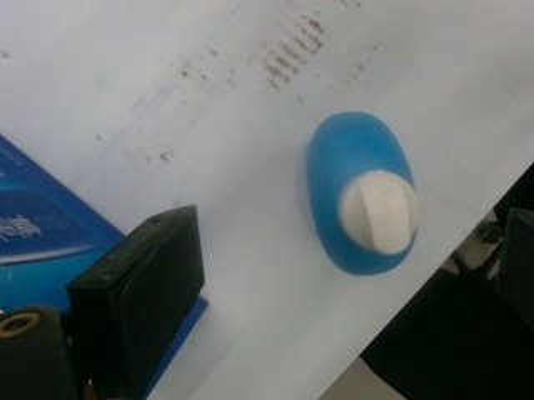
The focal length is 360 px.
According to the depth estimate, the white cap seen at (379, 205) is 14 centimeters from the camera.
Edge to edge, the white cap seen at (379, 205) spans 3 centimeters.
